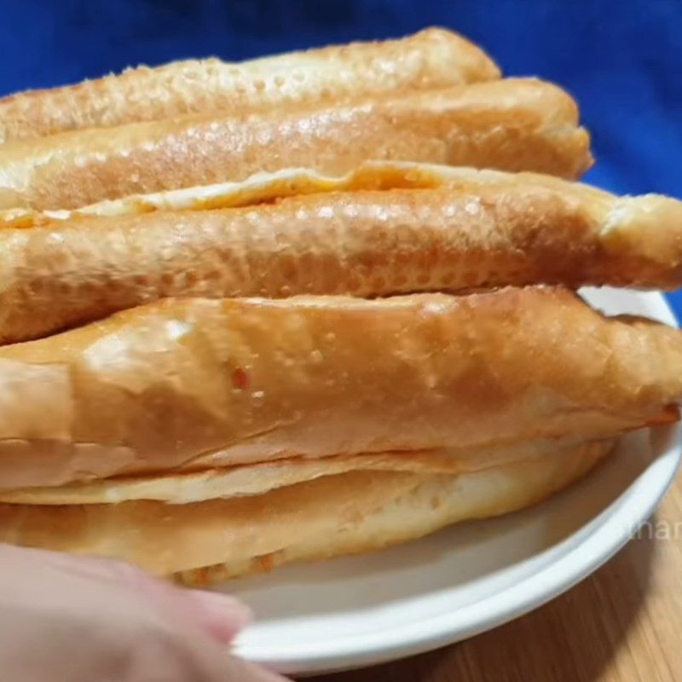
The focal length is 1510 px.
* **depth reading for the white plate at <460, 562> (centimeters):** 47.2
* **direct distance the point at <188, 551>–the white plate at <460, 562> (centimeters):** 8.7
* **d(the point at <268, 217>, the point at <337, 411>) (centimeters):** 6.2
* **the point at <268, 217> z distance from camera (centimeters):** 45.2
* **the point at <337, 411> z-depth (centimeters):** 44.1
